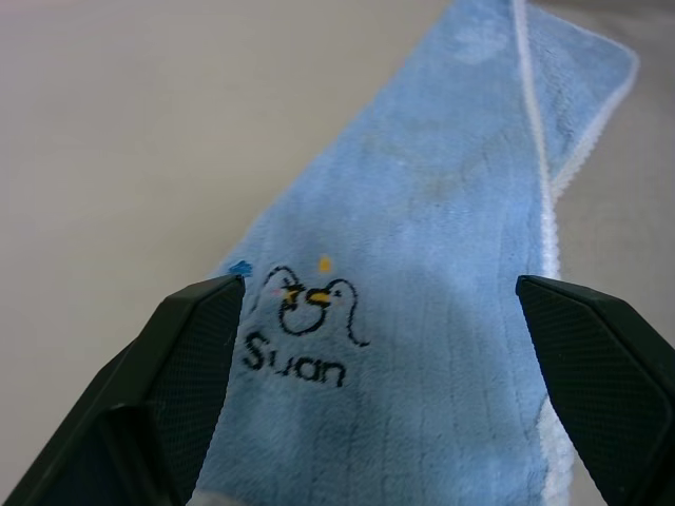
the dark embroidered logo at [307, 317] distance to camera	155 millimeters
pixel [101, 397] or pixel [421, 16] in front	Pixel [101, 397]
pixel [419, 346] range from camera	156 millimeters
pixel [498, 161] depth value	217 millimeters
